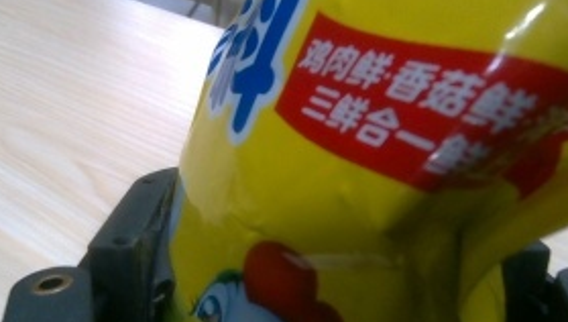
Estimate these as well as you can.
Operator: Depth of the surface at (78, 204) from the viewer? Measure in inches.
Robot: 9.9 in
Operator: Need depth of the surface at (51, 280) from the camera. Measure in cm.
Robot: 6.6 cm
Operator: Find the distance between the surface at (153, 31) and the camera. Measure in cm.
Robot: 51.2 cm
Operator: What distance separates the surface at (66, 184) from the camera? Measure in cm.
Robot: 26.3 cm
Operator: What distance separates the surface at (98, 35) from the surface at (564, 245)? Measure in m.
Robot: 0.470 m
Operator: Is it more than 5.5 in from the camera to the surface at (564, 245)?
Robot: Yes
